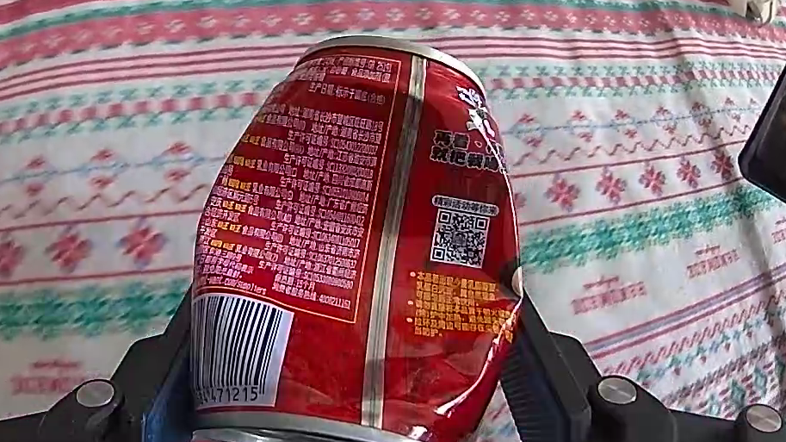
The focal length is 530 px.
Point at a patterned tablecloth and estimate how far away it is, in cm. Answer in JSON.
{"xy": [221, 55], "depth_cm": 21.5}
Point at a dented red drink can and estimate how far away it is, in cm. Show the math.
Location: (368, 236)
Edges: (198, 225), (516, 276)
Size in the image = sqrt((516 - 198)**2 + (276 - 225)**2) = 322 px
Real size ~ 5.6 cm
Distance from the camera = focal length * real size / size in the image = 530 * 5.6 / 322 = 9.2 cm
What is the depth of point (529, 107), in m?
0.23
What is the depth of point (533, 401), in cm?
8.2
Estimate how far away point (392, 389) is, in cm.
7.5
